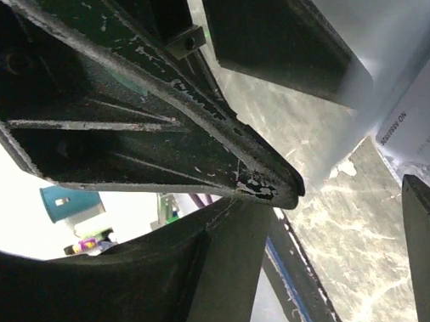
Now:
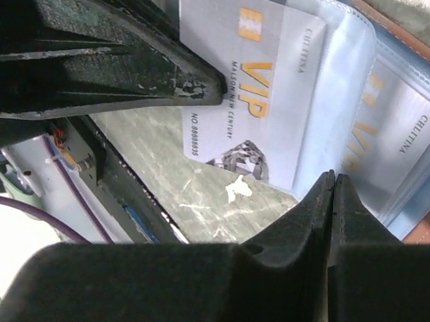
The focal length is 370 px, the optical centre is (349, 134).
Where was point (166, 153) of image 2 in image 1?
[277, 118]
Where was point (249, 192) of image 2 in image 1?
[353, 170]
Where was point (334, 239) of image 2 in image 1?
on the gripper
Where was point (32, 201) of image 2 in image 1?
hidden
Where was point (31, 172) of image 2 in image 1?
hidden
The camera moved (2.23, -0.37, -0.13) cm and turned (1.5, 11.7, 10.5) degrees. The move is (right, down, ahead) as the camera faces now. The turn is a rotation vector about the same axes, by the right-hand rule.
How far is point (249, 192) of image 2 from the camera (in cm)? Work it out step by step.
In image 1: (353, 170)
Lens distortion: small
With the camera's turn undone = (353, 170) rotated by (-1.5, -11.7, -10.5) degrees = (284, 186)
Disparity in x = 284 - 249 = 35 px
Pixels from centre = 284 - 349 = -65 px
Depth = (focal length * move right - pixels from centre * move ahead) / disparity = (370 * 2.23 - (-65) * (-0.13)) / 35 = (825.1 - 8.45) / 35 = 816.65 / 35 = 23.3 cm
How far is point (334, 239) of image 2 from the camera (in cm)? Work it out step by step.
In image 1: it moves with the camera, so can't triangulate
Depth by eye ≈ 8.3 cm
